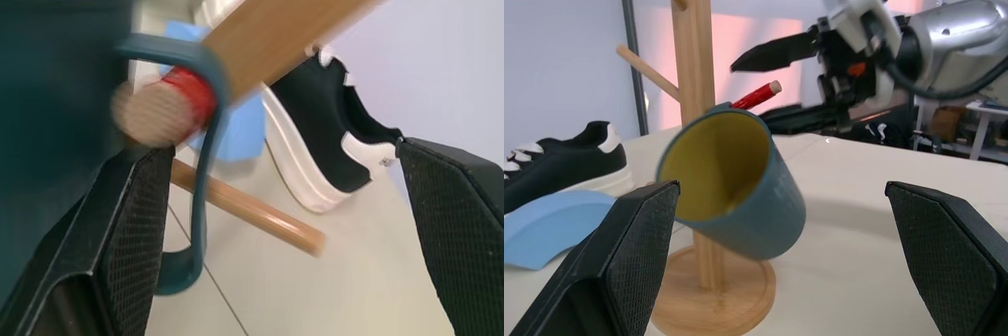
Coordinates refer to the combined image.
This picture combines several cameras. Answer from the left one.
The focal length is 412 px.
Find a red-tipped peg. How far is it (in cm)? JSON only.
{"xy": [170, 104], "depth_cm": 8.8}
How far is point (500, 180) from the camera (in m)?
0.07
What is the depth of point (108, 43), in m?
0.09
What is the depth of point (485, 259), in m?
0.07
